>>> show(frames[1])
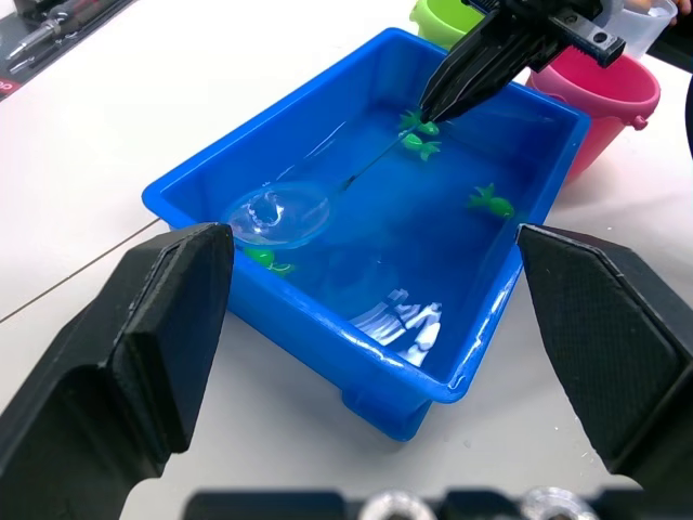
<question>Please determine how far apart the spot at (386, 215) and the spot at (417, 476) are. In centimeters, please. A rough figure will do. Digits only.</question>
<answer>17</answer>
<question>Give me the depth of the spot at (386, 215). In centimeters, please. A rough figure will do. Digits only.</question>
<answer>32</answer>
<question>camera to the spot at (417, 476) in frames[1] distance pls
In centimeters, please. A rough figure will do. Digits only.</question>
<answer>22</answer>
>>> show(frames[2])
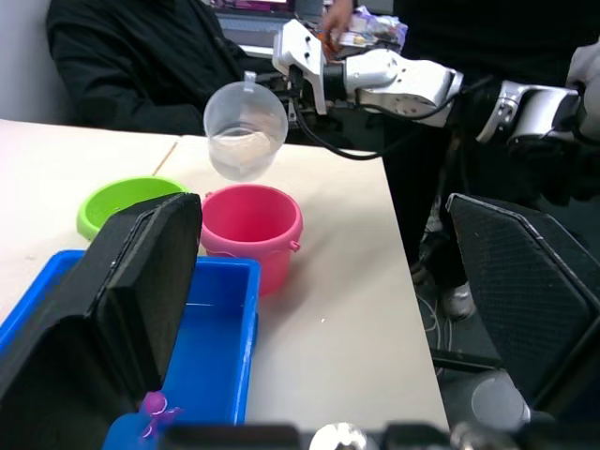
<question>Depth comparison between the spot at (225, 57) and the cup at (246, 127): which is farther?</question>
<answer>spot at (225, 57)</answer>
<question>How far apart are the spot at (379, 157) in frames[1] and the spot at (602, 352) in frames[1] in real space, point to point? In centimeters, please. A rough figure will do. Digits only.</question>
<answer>30</answer>
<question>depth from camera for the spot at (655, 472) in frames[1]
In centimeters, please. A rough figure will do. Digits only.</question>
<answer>6</answer>
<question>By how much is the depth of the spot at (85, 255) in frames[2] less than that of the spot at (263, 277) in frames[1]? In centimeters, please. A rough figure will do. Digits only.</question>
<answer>14</answer>
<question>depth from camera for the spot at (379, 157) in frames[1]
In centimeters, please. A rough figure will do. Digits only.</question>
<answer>36</answer>
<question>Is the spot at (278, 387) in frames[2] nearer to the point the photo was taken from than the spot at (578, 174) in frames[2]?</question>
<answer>Yes</answer>
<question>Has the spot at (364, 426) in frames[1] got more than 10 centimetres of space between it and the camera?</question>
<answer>Yes</answer>
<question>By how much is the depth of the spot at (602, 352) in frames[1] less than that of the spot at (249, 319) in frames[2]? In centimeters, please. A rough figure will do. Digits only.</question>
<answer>22</answer>
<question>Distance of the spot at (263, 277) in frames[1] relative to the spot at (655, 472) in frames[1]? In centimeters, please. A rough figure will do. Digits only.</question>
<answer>17</answer>
